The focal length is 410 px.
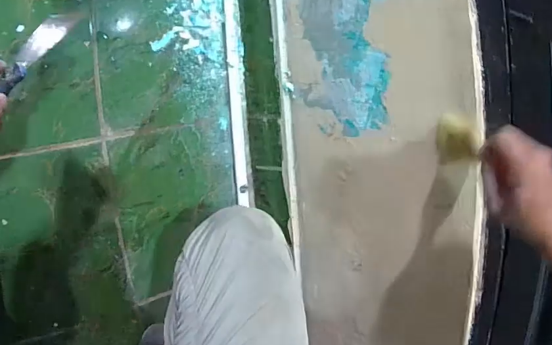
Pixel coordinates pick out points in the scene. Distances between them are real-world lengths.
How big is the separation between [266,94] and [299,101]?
0.086m

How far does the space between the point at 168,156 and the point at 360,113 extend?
33.8 centimetres

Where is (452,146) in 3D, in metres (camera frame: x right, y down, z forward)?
(0.235, -0.028, 0.506)

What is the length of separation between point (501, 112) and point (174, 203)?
1.816 ft

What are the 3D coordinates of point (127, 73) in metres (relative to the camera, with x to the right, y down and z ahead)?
(-0.246, -0.156, 0.625)

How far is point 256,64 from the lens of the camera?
2.501 feet

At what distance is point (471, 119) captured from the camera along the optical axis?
485 mm

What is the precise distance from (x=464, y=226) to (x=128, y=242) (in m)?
0.536

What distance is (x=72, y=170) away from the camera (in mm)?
582

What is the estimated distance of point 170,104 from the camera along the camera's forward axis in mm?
690

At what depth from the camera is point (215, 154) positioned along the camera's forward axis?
0.771 meters

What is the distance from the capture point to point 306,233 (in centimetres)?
77.4

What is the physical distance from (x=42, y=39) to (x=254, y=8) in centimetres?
40.1

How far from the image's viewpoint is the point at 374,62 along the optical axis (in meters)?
0.575

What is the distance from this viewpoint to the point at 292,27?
0.678 metres

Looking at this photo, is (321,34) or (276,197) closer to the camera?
(321,34)

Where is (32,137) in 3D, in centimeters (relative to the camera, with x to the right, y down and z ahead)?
(-36.9, -3.9, 53.4)

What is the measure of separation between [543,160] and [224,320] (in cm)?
39.6

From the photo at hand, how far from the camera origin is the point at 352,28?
59.0cm
